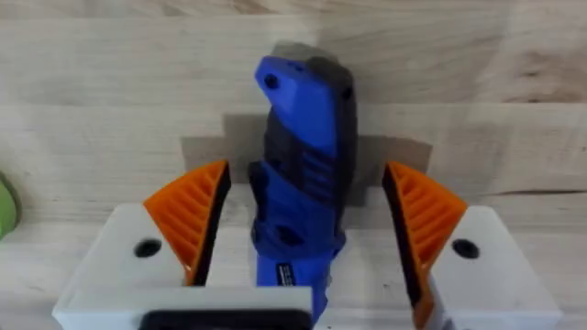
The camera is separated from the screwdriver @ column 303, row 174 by 17 centimetres.
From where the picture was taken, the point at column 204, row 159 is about 21 centimetres away.
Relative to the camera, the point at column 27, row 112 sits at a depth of 20 centimetres.
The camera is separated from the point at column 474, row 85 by 18 centimetres.
